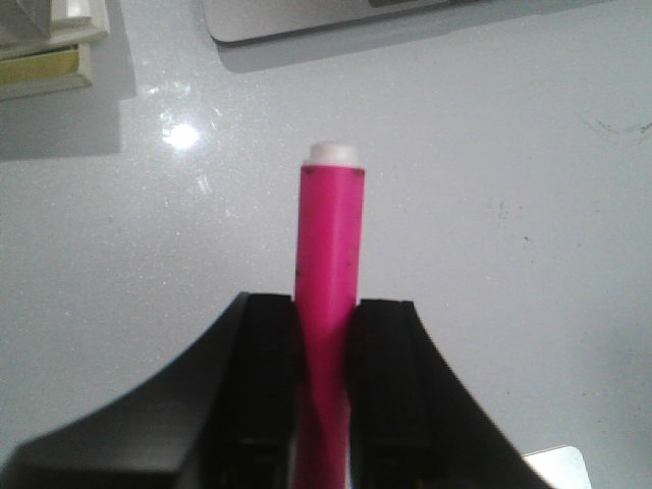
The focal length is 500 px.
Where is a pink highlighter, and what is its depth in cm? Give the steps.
Position in the image: (331, 194)
Edges: (298, 314), (351, 317)
Span in the image = sqrt((351 - 298)**2 + (317 - 314)**2) = 53 px
True span ~ 1.2 cm
Depth = focal length * true span / span in the image = 500 * 1.2 / 53 = 11.3 cm
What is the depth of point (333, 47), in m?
0.263
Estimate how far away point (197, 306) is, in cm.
22.9
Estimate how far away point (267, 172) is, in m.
0.246
